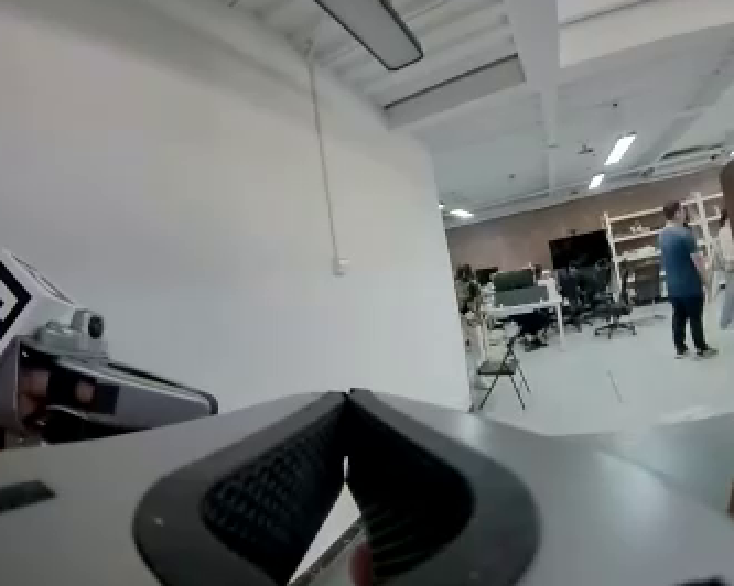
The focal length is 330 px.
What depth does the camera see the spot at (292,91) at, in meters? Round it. approx. 1.49 m
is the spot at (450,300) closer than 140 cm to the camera nope
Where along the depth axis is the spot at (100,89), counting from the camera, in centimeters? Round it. approx. 71 cm
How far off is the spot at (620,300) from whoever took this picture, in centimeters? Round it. approx. 474 cm
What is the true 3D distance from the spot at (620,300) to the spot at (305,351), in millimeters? approx. 5473 mm
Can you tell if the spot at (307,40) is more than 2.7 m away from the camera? nope
